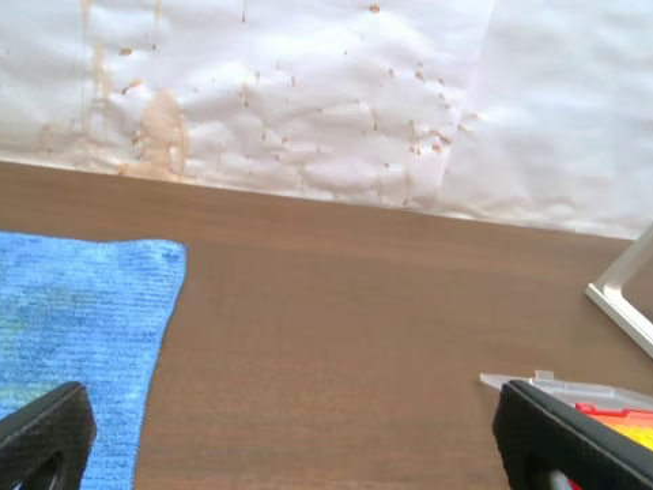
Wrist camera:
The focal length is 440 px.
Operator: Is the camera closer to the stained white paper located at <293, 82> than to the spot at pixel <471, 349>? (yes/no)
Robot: no
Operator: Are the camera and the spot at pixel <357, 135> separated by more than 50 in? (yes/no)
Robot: no
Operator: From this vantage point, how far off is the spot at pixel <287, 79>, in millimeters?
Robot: 546 mm
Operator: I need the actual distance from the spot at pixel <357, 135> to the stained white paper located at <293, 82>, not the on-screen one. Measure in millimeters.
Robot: 108 mm
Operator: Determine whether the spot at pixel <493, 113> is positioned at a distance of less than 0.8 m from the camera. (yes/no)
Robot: yes
